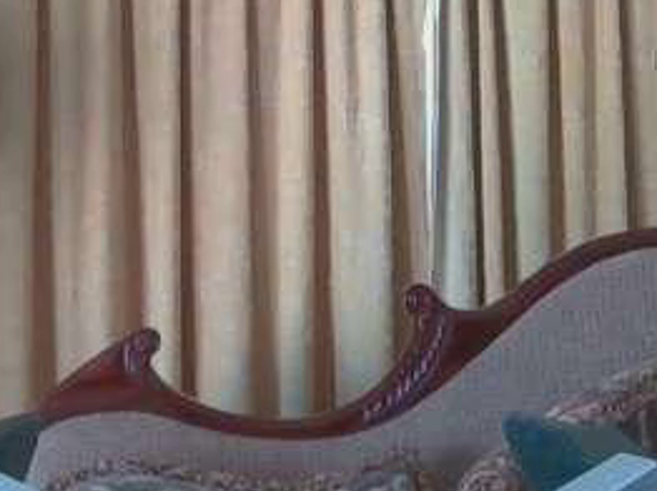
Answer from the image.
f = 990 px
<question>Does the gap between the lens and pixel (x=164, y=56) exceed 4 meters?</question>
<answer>no</answer>
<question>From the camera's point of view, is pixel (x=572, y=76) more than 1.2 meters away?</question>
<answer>yes</answer>
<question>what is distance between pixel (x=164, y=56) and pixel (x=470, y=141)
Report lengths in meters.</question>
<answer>around 0.82 meters</answer>
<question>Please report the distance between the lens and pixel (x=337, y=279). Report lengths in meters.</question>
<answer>around 2.56 meters</answer>
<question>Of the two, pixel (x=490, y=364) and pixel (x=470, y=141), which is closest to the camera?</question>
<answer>pixel (x=490, y=364)</answer>
